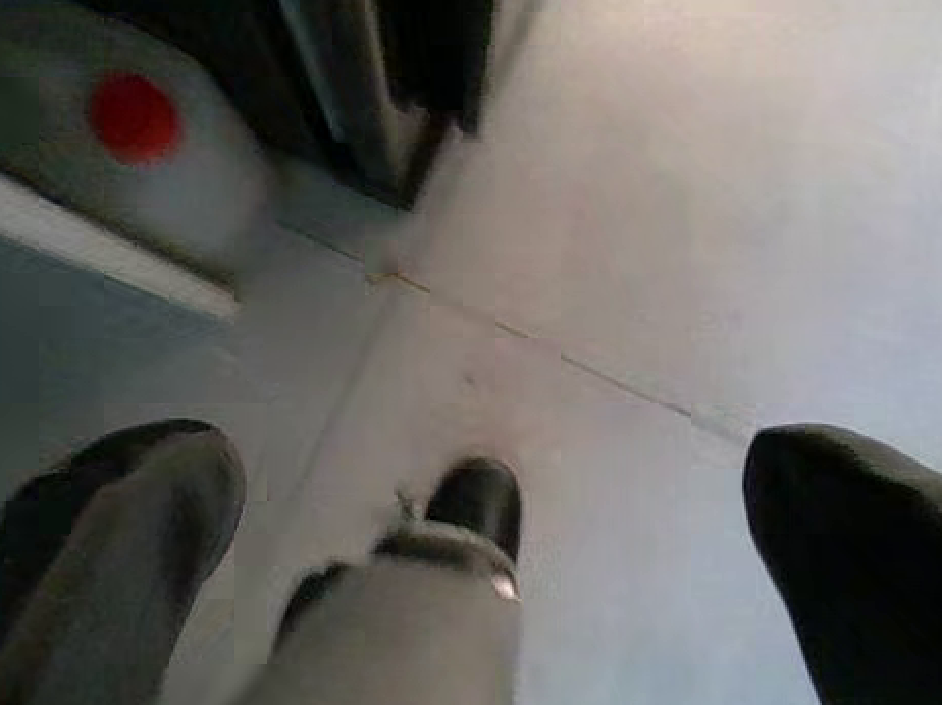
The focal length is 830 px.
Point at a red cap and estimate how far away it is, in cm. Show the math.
Location: (137, 115)
Opposite edges: (104, 147), (160, 91)
Apparent size = sqrt((160 - 104)^2 + (147 - 91)^2) = 79 px
Actual size ≈ 4.2 cm
Distance from the camera = focal length * actual size / apparent size = 830 * 4.2 / 79 = 44.1 cm
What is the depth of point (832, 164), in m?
0.63
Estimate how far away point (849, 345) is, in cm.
62.2
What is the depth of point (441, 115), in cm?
58.6
